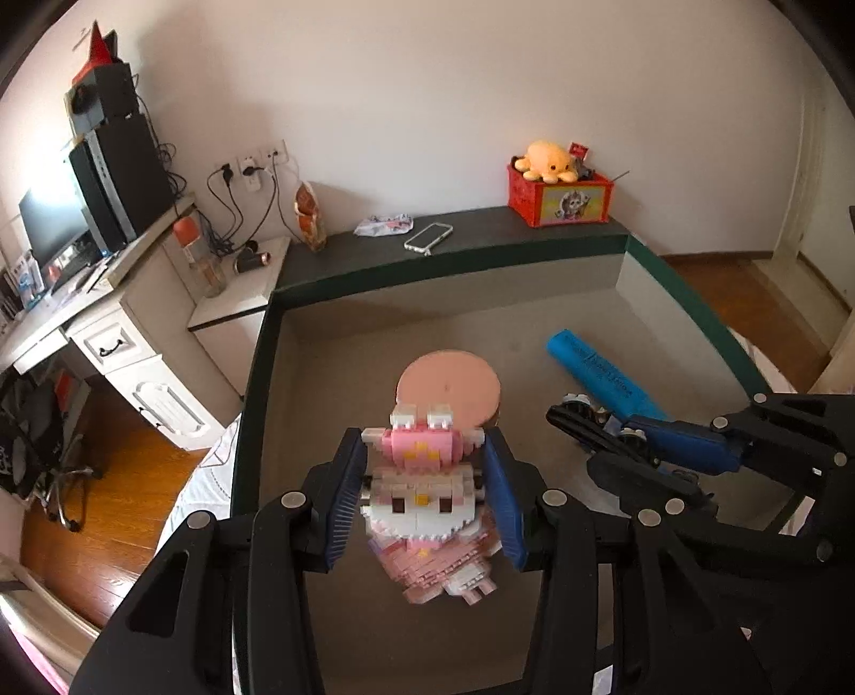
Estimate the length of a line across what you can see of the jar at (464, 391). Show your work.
Physical size ~ 4.4 cm
Edge pixels: (402, 373), (500, 402)
Size in the image = sqrt((500 - 402)**2 + (402 - 373)**2) = 102 px
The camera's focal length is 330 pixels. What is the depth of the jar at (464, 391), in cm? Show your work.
Distance from the camera = focal length * physical size / size in the image = 330 * 4.4 / 102 = 14.2 cm
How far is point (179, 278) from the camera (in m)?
0.764
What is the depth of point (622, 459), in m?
0.105
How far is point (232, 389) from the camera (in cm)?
100.1
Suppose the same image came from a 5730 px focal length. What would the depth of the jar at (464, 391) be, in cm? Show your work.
Distance from the camera = focal length * physical size / size in the image = 5730 * 4.4 / 102 = 247.2 cm
